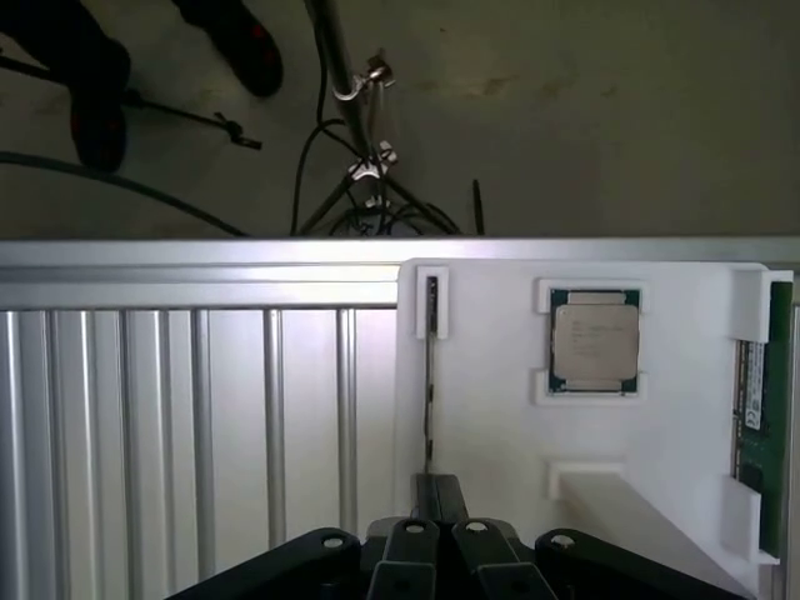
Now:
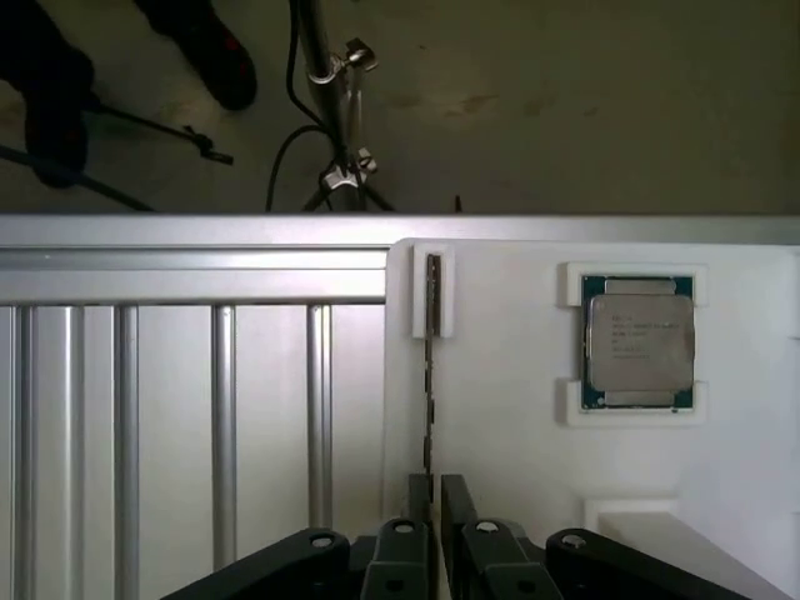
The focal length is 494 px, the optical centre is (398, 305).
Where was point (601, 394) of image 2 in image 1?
[563, 381]
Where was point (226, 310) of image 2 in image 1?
[274, 312]
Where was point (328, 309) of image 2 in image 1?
[352, 311]
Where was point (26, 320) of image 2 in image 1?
[125, 322]
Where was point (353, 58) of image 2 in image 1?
[373, 75]
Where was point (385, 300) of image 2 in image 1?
[397, 306]
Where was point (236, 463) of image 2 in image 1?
[284, 430]
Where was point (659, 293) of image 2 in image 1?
[612, 303]
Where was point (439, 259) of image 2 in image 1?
[436, 279]
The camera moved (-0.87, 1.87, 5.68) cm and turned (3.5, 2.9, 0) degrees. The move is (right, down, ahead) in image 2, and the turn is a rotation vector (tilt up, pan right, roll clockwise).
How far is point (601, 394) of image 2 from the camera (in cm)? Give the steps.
Same point in image 1: (563, 381)
Lens distortion: small
Corrected for the turn = (563, 381) rotated by (-3.5, -2.9, 0) degrees = (537, 411)
Parallax in x = 537 - 601 = -64 px
Pixels from centre = 537 - 398 = 139 px
Depth = (focal length * move right - pixels from centre * move ahead) / parallax = (494 * (-0.87) - 139 * 5.68) / (-64) = (-429.78 - 789.52) / (-64) = -1219.3 / (-64) = 19.1 cm
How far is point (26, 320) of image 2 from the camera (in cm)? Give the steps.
Same point in image 1: (125, 322)
Lens distortion: small
Corrected for the turn = (125, 322) rotated by (-3.5, -2.9, 0) degrees = (90, 353)
Parallax in x = 90 - 26 = 64 px
Pixels from centre = 90 - 398 = -308 px
Depth = (focal length * move right - pixels from centre * move ahead) / parallax = (494 * (-0.87) - (-308) * 5.68) / 64 = (-429.78 - (-1749.44)) / 64 = 1319.66 / 64 = 20.6 cm
